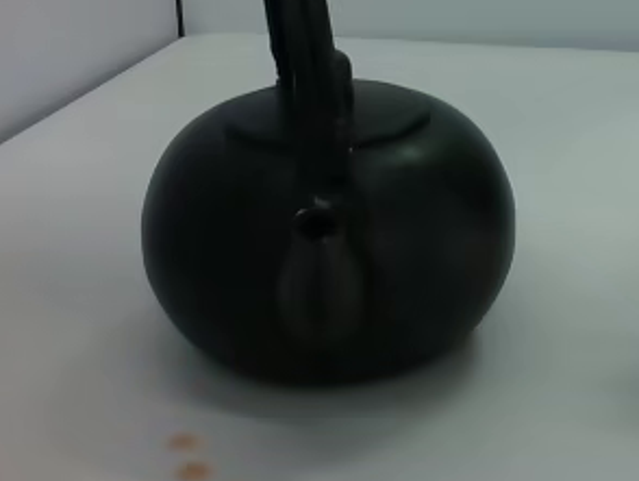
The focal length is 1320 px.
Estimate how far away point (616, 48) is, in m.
0.87
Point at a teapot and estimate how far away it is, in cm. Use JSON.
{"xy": [331, 218], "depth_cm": 40.0}
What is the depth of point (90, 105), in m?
0.79
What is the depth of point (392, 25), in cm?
90.2
